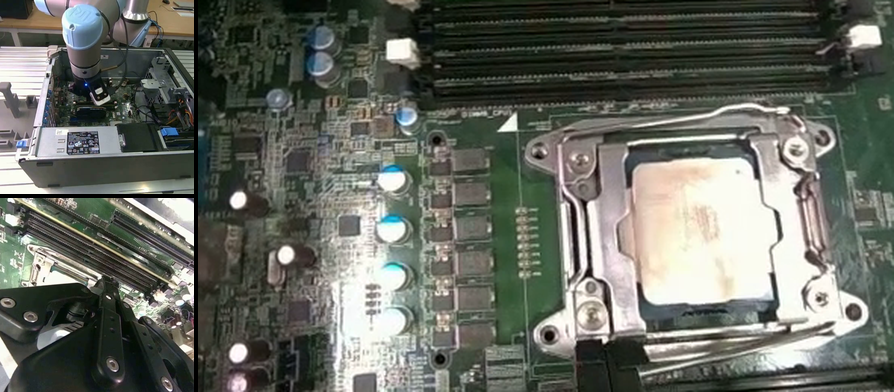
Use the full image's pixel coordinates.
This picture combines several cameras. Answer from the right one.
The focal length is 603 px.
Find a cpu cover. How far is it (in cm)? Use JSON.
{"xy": [692, 230], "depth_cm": 18.1}
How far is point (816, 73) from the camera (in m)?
0.202
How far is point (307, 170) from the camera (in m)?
0.186
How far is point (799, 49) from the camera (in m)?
0.203
